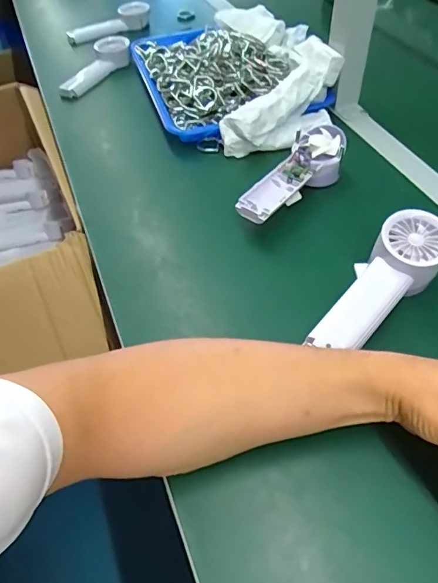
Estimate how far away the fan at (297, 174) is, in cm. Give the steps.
Edge pixels: (235, 209), (343, 132)
Actual size ~ 15.8 cm
Apparent size = sqrt((343 - 235)**2 + (209 - 132)**2) = 133 px
Focal length ~ 460 px
Depth = focal length * actual size / apparent size = 460 * 15.8 / 133 = 54.6 cm
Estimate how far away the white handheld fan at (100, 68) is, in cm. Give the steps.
Edge pixels: (59, 88), (129, 41)
Actual size ~ 14.5 cm
Apparent size = sqrt((129 - 59)**2 + (88 - 41)**2) = 84 px
Depth = focal length * actual size / apparent size = 460 * 14.5 / 84 = 79.4 cm
